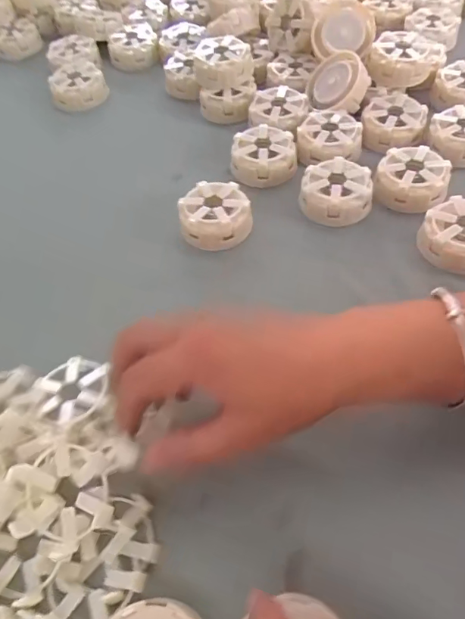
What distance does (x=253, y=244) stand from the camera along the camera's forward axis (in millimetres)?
402

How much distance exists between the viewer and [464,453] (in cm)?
28.6

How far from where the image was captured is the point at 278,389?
0.248 m

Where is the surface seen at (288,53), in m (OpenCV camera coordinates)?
(0.061, -0.279, 0.520)

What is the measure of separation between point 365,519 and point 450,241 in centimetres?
21.7

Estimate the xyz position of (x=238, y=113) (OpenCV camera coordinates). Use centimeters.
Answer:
(0.6, -20.1, 48.9)

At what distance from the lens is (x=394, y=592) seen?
258 mm

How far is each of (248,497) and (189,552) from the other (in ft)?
0.151

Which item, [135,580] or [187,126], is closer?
[135,580]

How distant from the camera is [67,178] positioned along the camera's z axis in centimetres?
56.1

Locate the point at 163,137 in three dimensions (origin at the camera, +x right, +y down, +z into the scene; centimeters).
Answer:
(-7.7, -19.2, 53.2)

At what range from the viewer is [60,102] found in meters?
0.517

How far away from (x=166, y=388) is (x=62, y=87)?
40.4 cm

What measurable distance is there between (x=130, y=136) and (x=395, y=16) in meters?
0.342

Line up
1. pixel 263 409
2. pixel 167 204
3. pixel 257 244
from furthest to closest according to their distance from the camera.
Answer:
pixel 167 204, pixel 257 244, pixel 263 409

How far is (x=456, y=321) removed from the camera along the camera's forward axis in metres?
0.264

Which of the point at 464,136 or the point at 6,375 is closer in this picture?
the point at 6,375

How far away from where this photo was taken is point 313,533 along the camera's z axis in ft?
0.911

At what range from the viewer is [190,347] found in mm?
251

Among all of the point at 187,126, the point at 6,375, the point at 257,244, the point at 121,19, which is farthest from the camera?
the point at 121,19

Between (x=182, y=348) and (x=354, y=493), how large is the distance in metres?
0.137

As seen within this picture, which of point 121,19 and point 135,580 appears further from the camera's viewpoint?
point 121,19

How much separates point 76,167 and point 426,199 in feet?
1.268
